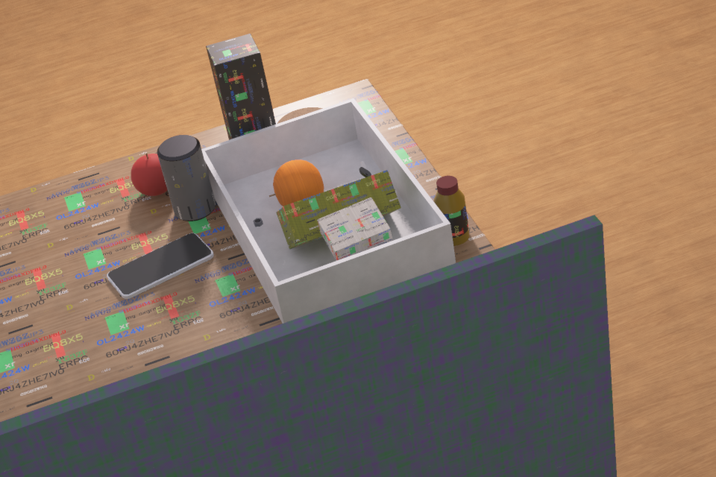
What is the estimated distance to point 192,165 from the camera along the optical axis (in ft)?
7.04

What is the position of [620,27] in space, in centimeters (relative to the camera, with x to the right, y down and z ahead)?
(70.5, -56.5, 384.3)

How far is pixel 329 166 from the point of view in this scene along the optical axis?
7.428 ft

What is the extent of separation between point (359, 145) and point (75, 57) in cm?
207.8

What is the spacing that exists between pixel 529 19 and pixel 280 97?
72.9cm

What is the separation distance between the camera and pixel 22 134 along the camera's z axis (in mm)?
3872

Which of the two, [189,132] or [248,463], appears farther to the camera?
[189,132]

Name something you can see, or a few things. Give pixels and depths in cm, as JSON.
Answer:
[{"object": "box", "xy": [332, 201], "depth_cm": 204.7}]

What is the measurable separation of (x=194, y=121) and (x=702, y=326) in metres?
1.52

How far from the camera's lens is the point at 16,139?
3858mm

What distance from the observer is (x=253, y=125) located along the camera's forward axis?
2258 millimetres

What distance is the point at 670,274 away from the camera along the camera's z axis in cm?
303.2

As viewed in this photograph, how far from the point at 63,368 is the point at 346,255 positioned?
1.384ft

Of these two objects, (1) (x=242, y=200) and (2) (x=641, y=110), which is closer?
(1) (x=242, y=200)

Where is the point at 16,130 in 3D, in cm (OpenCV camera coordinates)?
(-92.9, -29.3, 389.2)

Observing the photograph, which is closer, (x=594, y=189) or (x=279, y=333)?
(x=279, y=333)

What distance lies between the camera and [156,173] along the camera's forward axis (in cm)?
223.6

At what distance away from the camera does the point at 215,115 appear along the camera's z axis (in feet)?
12.48
